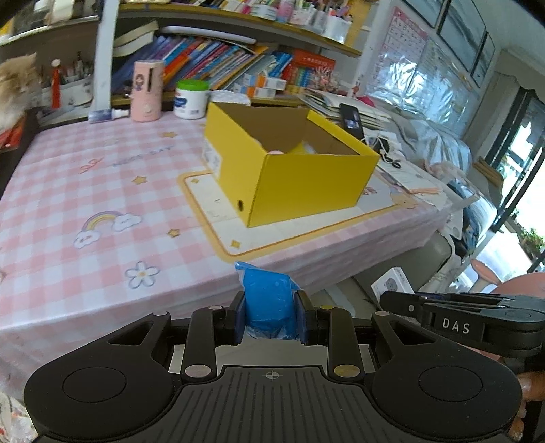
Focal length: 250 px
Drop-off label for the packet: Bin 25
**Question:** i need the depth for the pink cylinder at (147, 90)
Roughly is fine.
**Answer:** 486 mm.

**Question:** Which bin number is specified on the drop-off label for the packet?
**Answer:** Bin 25

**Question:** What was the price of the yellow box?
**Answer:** The price of the yellow box cannot be determined from the photo.

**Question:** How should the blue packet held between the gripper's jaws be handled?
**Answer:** Gently, without squeezing it hard.

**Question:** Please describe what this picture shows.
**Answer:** A black gripper holds a blue packet in front of a table with a pink checked cover, on which stand an open yellow box, a row of books and several containers.

